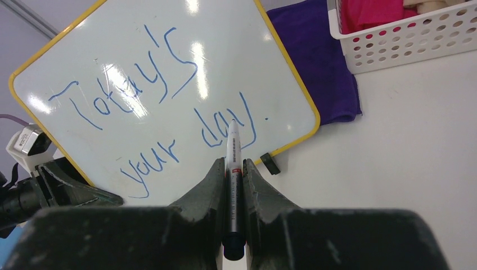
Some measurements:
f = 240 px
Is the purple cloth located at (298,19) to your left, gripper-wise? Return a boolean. false
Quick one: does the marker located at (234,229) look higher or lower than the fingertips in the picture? lower
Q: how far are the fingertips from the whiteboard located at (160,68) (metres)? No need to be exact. 0.21 metres
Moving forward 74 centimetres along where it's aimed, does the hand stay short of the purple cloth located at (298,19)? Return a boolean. false
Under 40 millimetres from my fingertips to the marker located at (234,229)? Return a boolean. false
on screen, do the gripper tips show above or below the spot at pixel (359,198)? above
